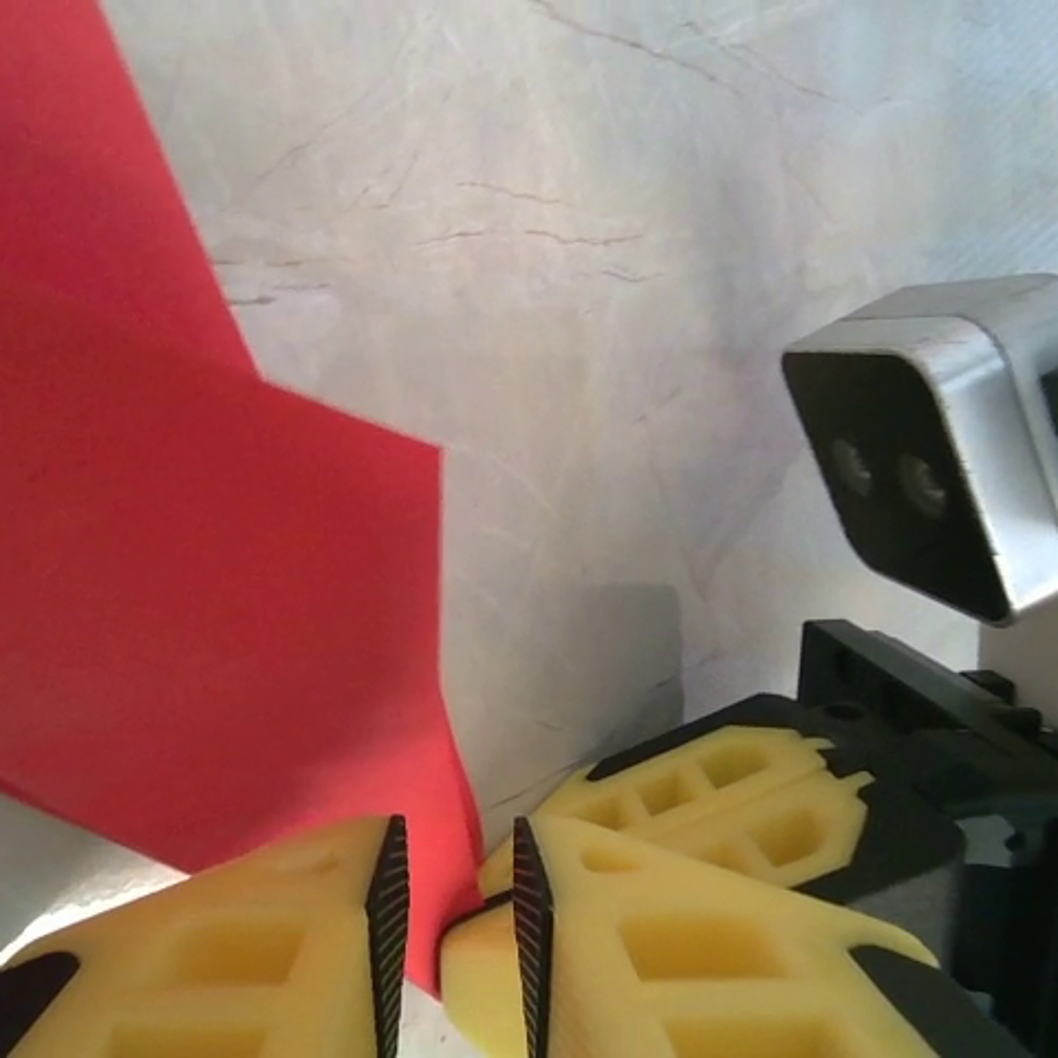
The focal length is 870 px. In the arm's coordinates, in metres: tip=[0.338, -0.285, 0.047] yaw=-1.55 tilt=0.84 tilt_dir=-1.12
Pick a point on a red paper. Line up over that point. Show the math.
Red paper: at (91, 567)
Going straight down, the gripper lands at: (306, 783)
Error right in the picture ~ -0.026 m
Error up in the picture ~ 0.033 m
Picture right, in the arm's axes = (cos(yaw), sin(yaw)) = (cos(-1.55), sin(-1.55)) = (0.021, -1.000)
Picture up, in the arm's axes = (-sin(yaw), cos(yaw)) = (1.000, 0.021)
Move = error right * picture right + error up * picture up = -0.026 * (0.021, -1.000) + 0.033 * (1.000, 0.021) = (0.032, 0.027) m
New position = tip + move = (0.338, -0.285) + (0.032, 0.027) = (0.370, -0.258) m
Distance to move = sqrt(0.032**2 + 0.027**2) = 0.042 m
Lined up before the move (within 0.02 m)? 0.042 >= 0.02, so no
